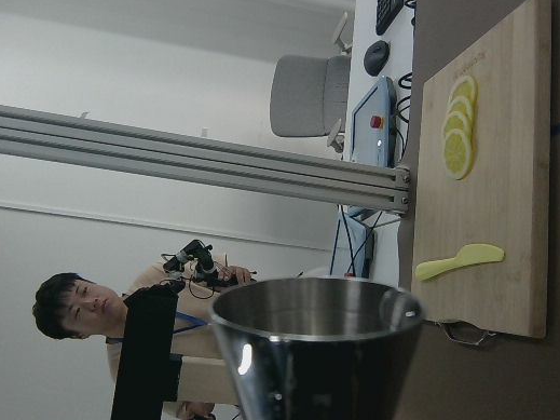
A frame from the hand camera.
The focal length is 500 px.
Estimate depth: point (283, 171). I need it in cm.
Approx. 71.6 cm

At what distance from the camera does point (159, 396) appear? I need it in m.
Approx. 1.230 m

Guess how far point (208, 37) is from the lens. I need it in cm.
Approx. 283.2 cm

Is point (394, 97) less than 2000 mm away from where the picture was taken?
Yes

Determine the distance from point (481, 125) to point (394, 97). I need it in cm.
Approx. 60.2 cm

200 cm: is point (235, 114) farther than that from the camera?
Yes

